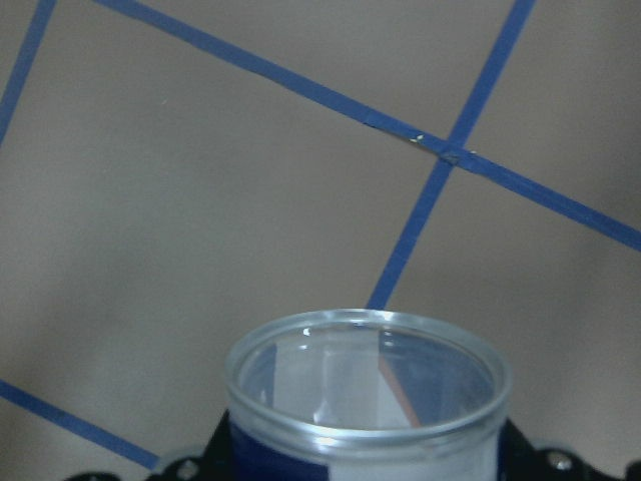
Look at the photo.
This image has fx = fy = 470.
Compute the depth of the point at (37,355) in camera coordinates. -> 27.6 centimetres
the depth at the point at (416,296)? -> 26.5 centimetres
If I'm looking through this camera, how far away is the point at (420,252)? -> 26.4 centimetres
